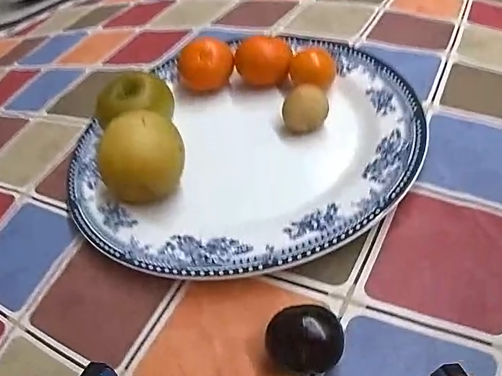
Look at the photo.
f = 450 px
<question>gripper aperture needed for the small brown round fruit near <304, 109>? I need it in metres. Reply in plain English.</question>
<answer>The small brown round fruit near <304, 109> measures 0.027 metres across.</answer>
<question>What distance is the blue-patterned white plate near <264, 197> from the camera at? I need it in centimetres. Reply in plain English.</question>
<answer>The blue-patterned white plate near <264, 197> lies at roughly 23.1 centimetres from the camera.</answer>
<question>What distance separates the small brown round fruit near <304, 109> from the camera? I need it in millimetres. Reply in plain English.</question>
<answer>Measured from the camera, the small brown round fruit near <304, 109> is 246 millimetres away.</answer>
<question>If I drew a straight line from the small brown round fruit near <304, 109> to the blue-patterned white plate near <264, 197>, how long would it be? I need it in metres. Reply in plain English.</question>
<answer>The Euclidean distance from the small brown round fruit near <304, 109> to the blue-patterned white plate near <264, 197> measures 0.060 metres.</answer>
